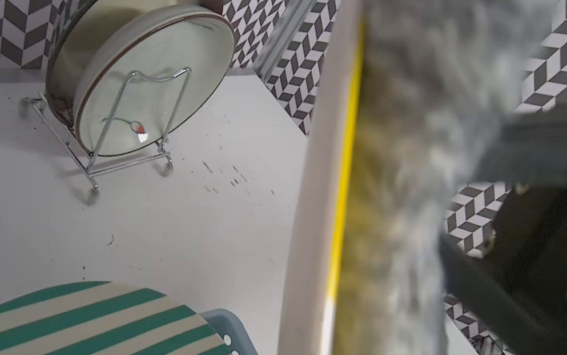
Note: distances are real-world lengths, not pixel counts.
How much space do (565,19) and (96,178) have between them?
669mm

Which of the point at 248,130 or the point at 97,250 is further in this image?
the point at 248,130

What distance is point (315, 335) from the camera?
0.209 ft

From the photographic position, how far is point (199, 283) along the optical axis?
16.99 inches

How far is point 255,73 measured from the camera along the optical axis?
0.89 m

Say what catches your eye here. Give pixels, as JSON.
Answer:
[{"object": "chrome wire rack", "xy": [92, 192]}]

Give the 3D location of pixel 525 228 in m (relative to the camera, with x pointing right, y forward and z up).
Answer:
(0.070, 0.120, -0.015)

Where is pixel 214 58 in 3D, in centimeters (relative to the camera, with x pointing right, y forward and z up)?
(-7.2, 41.7, 11.0)

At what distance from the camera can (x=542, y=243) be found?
116 millimetres

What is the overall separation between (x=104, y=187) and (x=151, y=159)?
82mm

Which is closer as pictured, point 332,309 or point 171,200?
point 332,309

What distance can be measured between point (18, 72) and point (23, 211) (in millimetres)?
185

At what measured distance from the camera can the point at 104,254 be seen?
0.38 metres

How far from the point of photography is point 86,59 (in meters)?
0.33

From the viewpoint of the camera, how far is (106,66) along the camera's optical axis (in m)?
0.31

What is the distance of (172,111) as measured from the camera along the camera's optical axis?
1.444 feet

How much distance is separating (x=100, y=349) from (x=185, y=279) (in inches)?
7.35

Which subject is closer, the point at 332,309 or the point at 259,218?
the point at 332,309
